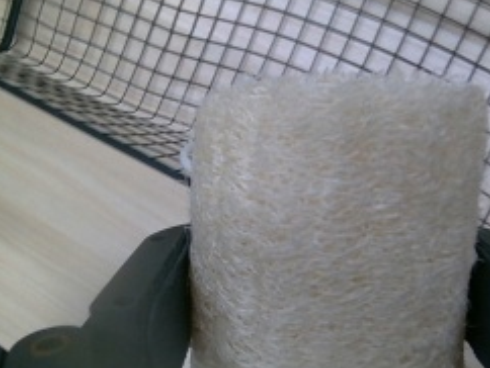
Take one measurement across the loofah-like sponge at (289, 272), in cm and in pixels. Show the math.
Actual size ≈ 5.1 cm
Edge pixels: (193, 272), (468, 272)
Size in pixels = 468 − 193 = 275 px
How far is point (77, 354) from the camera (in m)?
0.063
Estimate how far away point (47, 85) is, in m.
0.244
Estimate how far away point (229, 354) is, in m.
0.081
